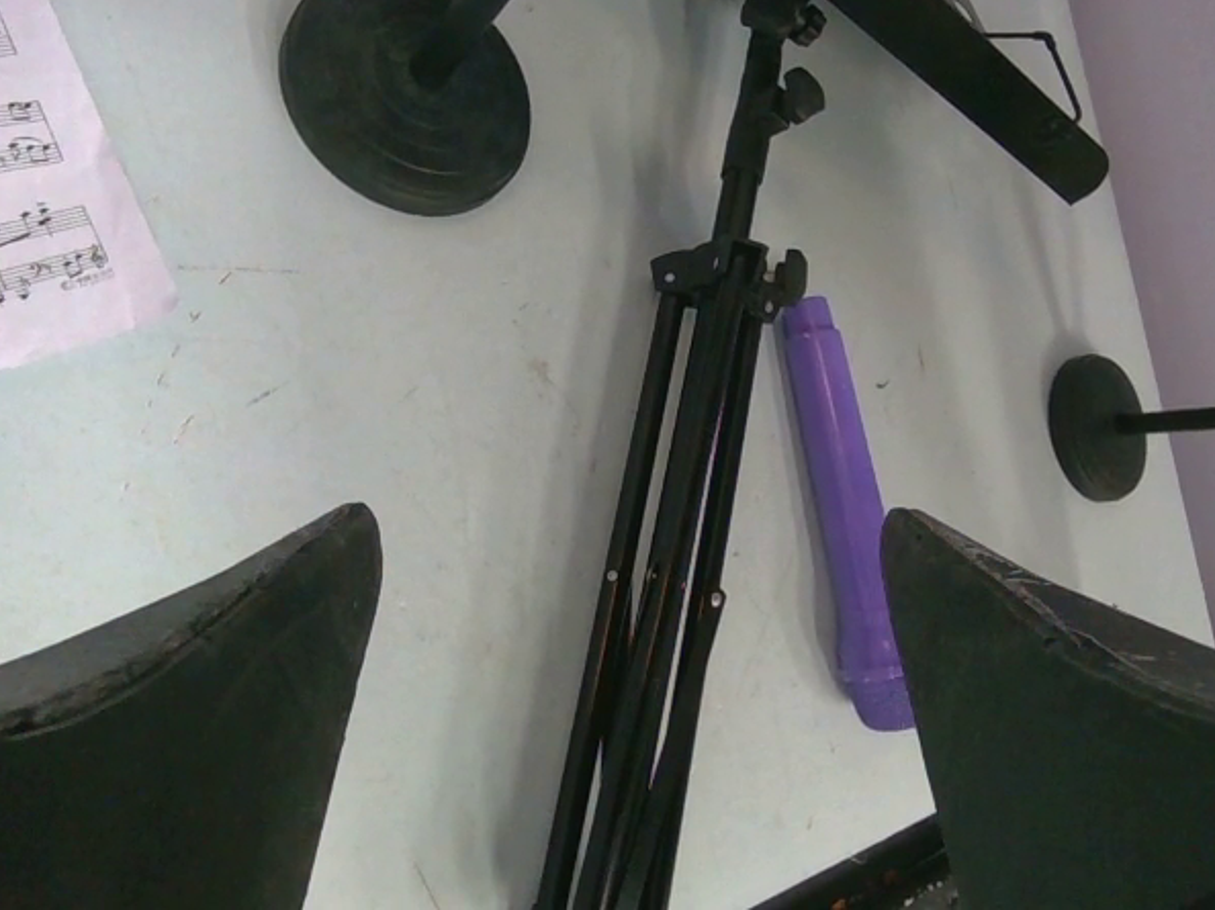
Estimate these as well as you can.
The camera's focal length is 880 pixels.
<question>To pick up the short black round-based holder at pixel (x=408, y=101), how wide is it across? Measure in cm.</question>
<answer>That'd be about 10.8 centimetres.</answer>
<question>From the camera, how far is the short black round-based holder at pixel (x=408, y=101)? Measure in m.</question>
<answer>0.369 metres.</answer>
